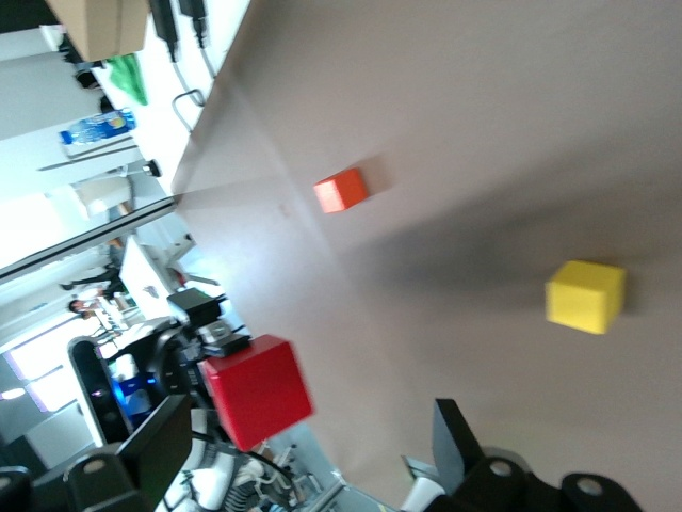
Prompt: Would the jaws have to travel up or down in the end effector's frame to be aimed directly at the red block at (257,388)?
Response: down

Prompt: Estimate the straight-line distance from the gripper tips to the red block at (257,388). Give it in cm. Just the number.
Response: 14.1

